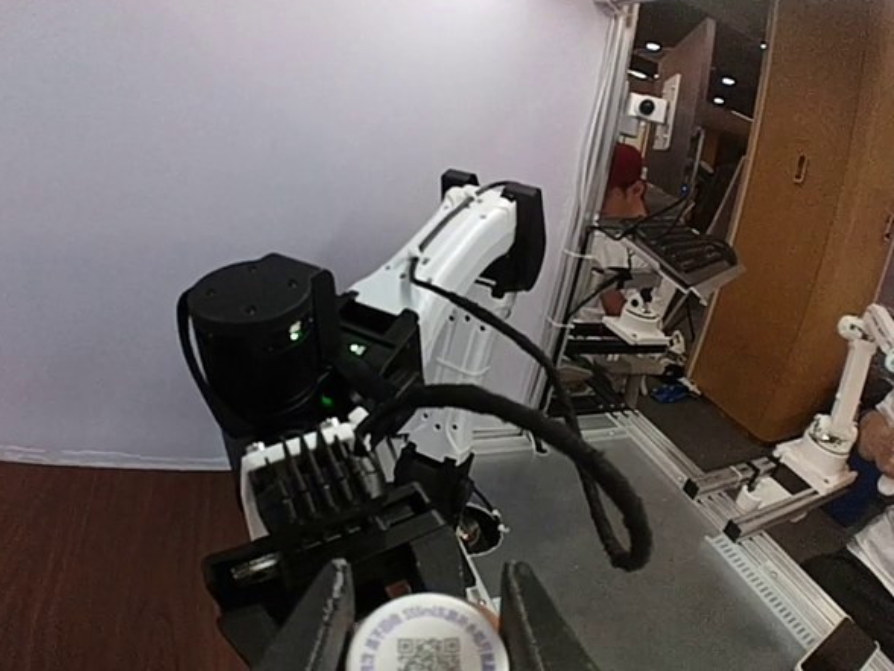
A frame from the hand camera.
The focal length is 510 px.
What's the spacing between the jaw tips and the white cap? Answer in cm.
The straight-line distance between the gripper tips and the white cap is 1.2 centimetres.
